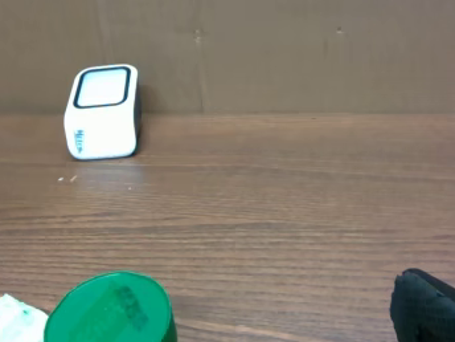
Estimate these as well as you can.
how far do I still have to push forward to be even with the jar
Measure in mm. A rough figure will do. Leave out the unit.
80
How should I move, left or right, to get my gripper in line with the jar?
left
